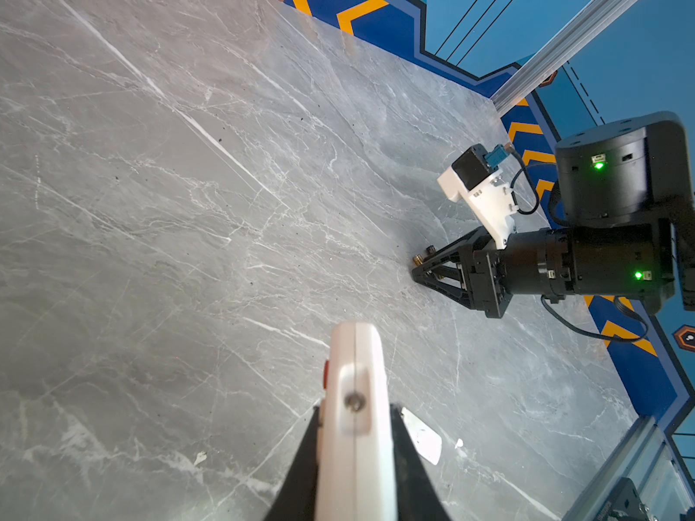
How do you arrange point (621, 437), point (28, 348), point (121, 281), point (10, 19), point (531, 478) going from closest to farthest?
1. point (28, 348)
2. point (121, 281)
3. point (10, 19)
4. point (531, 478)
5. point (621, 437)

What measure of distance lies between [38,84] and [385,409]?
1.097 ft

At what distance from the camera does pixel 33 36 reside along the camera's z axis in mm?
239

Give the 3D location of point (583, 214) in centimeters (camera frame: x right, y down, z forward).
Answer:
(18.1, -3.3, 21.8)

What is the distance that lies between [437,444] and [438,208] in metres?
0.29

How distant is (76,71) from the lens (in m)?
0.25

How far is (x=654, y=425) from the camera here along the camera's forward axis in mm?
550

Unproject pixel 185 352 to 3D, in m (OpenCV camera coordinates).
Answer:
(-0.117, 0.062, 0.216)

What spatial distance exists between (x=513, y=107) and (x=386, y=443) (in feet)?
2.96

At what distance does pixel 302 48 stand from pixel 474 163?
302mm

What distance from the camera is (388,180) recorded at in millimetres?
401

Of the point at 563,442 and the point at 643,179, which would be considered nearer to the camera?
the point at 643,179

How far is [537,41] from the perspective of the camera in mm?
633

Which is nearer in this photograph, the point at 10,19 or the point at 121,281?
the point at 121,281

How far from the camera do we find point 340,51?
0.46 m

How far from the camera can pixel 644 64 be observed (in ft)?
1.77

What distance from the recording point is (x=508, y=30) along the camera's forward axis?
59.1 cm

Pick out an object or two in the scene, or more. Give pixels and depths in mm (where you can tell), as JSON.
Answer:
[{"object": "small white cover plate", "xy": [421, 439]}, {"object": "remote control", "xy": [356, 365], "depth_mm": 75}]
